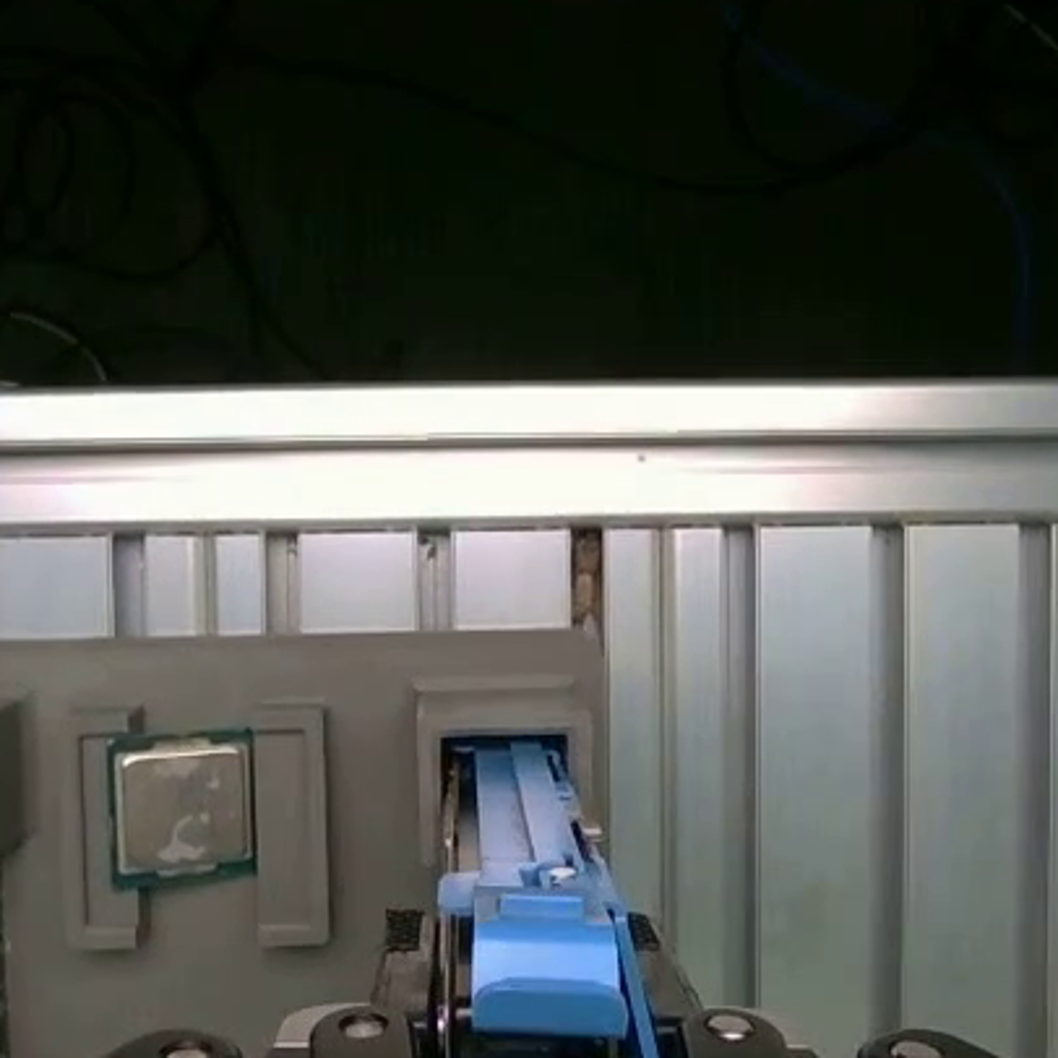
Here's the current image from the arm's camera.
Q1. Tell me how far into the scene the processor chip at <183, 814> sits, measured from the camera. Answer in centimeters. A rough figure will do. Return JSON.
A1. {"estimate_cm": 25}

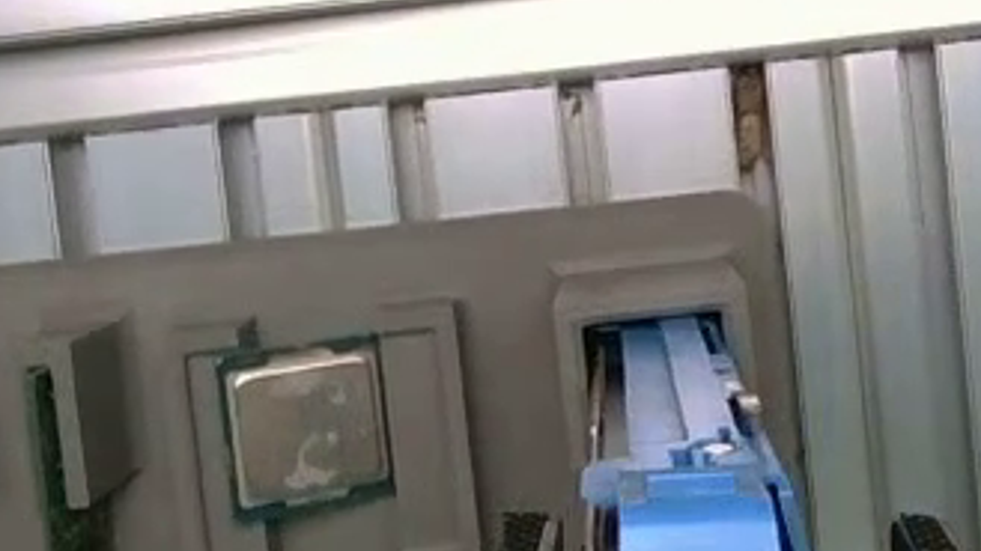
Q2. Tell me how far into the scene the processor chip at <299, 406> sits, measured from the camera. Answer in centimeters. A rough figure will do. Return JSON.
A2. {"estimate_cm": 26}

